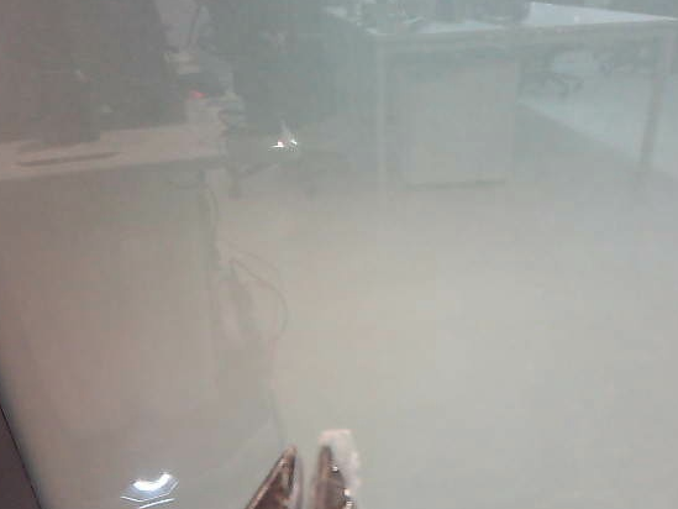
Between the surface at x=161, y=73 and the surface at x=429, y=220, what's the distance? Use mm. My estimate is 145 millimeters.
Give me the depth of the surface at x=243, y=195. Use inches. Depth: 11.1 inches.
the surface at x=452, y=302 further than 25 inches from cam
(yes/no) no
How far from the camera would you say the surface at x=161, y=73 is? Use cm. That's 25.0 centimeters.
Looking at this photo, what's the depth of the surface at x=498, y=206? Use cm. 28.5 centimeters from the camera.
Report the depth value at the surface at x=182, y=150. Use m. Depth: 0.268 meters.
